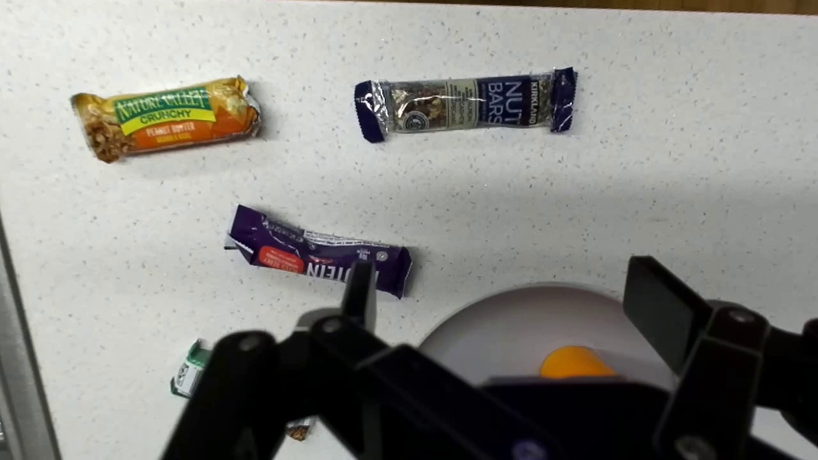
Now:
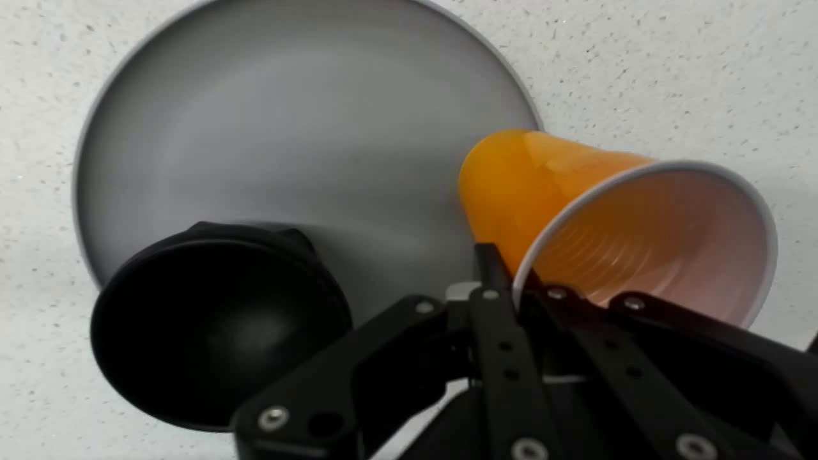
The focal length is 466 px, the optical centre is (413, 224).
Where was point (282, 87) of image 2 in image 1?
[501, 333]
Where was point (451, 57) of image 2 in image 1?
[601, 308]
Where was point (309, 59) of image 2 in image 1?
[516, 318]
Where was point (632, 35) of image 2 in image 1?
[721, 278]
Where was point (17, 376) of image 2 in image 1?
out of view
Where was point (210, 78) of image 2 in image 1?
[462, 334]
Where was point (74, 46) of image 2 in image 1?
[395, 326]
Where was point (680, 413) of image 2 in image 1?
on the gripper
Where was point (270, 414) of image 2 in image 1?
on the gripper
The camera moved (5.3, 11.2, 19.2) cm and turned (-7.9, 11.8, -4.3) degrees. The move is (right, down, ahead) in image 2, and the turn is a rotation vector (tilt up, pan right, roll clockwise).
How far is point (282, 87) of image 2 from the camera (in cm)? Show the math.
Same point in image 1: (501, 333)
Lens distortion: small
Without the rotation = (501, 333) rotated by (7.9, -11.8, 4.3) degrees = (397, 268)
Parallax in y = 268 - 87 = 181 px
Pixels from centre = 268 - 224 = 44 px
Depth = (focal length × move down - pixels from centre × move ahead) / parallax = (466 × 11.2 - 44 × 19.2) / 181 = (5219.2 - 844.8) / 181 = 4374.4 / 181 = 24.2 cm
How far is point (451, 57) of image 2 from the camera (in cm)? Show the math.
Same point in image 1: (601, 308)
Lens distortion: small
Without the rotation = (601, 308) rotated by (7.9, -11.8, 4.3) degrees = (491, 249)
Parallax in y = 249 - 57 = 192 px
Pixels from centre = 249 - 224 = 25 px
Depth = (focal length × move down - pixels from centre × move ahead) / parallax = (466 × 11.2 - 25 × 19.2) / 192 = (5219.2 - 480) / 192 = 4739.2 / 192 = 24.7 cm
